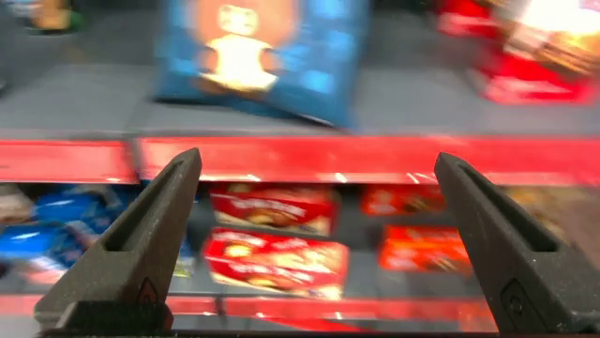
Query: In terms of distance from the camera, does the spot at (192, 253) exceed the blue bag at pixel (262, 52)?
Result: yes
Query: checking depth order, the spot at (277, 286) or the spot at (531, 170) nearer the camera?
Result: the spot at (531, 170)
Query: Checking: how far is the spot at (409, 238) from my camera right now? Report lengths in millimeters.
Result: roughly 552 mm
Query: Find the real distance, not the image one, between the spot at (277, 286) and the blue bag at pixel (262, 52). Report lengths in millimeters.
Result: roughly 433 mm
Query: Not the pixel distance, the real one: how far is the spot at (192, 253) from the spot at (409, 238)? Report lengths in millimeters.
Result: roughly 412 mm
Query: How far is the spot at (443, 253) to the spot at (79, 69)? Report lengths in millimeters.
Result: roughly 614 mm
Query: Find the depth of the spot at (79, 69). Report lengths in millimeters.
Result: roughly 337 mm
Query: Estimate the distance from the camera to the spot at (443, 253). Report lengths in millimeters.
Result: roughly 559 mm
